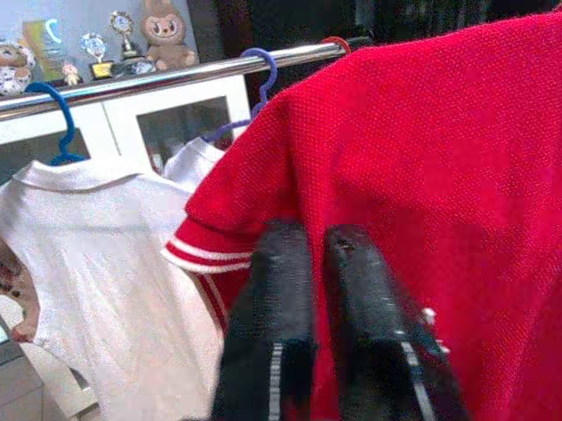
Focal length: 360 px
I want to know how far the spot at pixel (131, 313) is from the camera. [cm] 45.6 centimetres.
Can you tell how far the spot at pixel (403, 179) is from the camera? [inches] 3.8 inches.
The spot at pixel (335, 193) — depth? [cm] 9.8 centimetres.
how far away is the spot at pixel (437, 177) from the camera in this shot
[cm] 9.8 centimetres.
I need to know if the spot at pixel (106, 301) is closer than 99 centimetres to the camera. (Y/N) Y.
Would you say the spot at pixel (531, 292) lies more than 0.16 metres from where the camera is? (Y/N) N.
